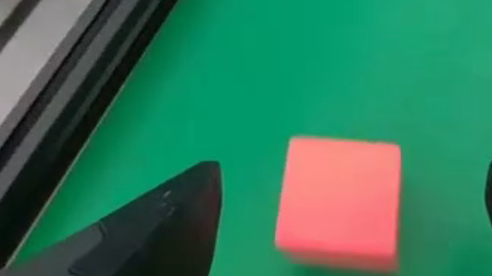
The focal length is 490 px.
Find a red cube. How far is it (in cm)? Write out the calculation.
Pixel: (340, 200)
Opposite edges: (280, 200), (399, 208)
Span in the image = √((399 - 280)² + (208 - 200)²) = 119 px
Actual span ≈ 2.8 cm
Depth = focal length · actual span / span in the image = 490 · 2.8 / 119 = 11.5 cm
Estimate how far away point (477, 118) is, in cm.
15.2
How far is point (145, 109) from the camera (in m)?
0.174
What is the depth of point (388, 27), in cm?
17.3
